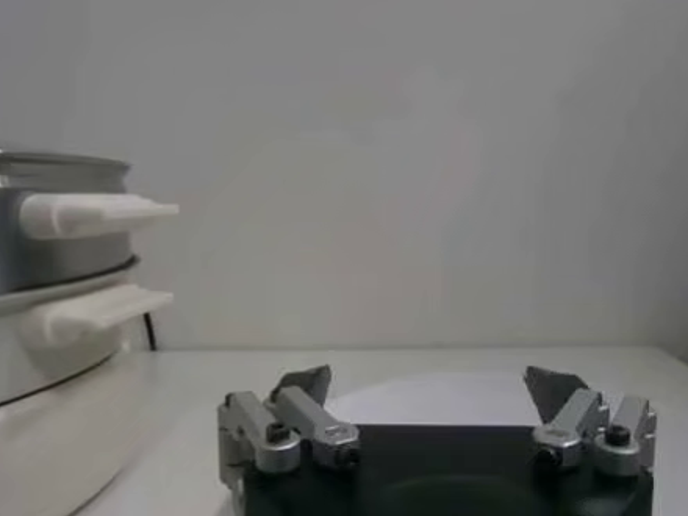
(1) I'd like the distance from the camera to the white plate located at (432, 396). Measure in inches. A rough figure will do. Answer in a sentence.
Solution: In this image, the depth of the white plate located at (432, 396) is roughly 17 in.
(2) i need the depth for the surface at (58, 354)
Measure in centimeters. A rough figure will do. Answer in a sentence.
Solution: The camera sees the surface at (58, 354) at a depth of 32 cm.
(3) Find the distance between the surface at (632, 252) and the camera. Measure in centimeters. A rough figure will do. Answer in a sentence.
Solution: The z-distance from the camera to the surface at (632, 252) is 59 cm.
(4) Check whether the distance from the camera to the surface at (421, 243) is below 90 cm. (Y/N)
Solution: Y
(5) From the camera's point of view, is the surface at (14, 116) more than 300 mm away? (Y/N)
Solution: Y
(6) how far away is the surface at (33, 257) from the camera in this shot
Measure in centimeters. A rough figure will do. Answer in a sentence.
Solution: Seen from the camera, the surface at (33, 257) lies at a depth of 30 cm.
